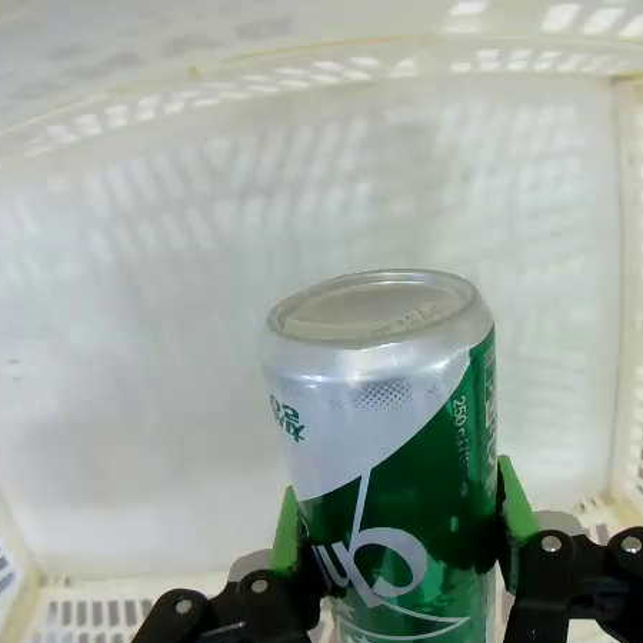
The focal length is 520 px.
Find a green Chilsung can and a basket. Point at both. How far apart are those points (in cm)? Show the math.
Green Chilsung can: pixel (377, 357), depth ≈ 9.3 cm
Basket: pixel (140, 170), depth ≈ 19.6 cm
Offset across the image ≈ 12.5 cm
Depth offset = 19.6 − 9.3 = 10.3 cm
Straight-line distance = √(offset across the image² + depth offset²) = √(12.5² + 10.3²) = 16.2 cm
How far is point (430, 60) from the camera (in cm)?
16.2
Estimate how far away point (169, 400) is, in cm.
23.4
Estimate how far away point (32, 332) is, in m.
0.214
